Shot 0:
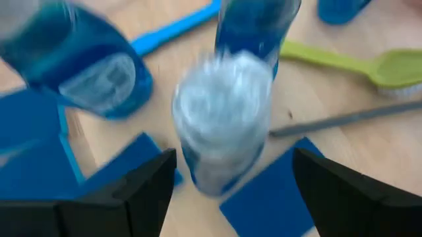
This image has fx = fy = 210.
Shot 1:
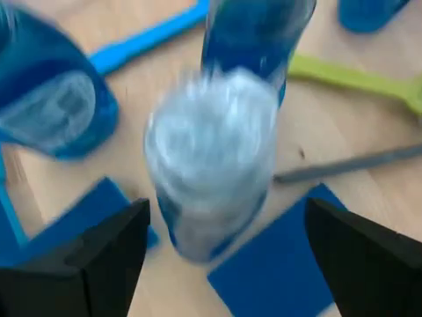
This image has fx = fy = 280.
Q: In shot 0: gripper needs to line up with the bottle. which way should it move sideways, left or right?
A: left
